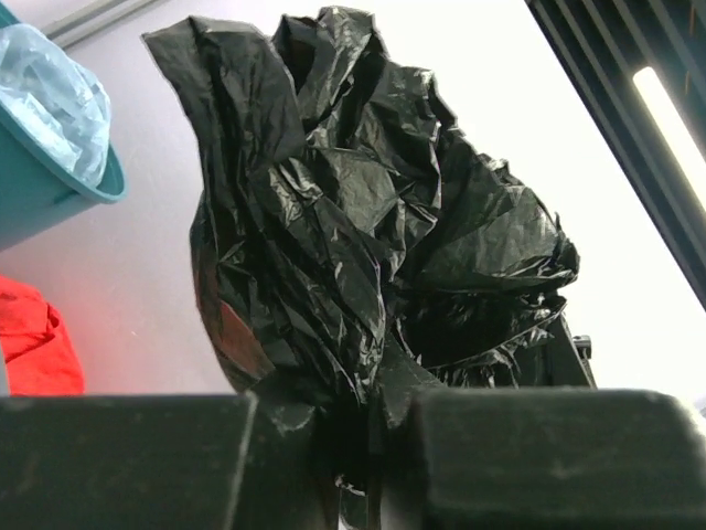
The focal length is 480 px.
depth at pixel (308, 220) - 9 centimetres.
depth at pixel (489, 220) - 20 centimetres.
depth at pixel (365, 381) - 9 centimetres.
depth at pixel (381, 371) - 10 centimetres.
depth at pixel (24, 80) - 47 centimetres.
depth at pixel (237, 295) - 10 centimetres.
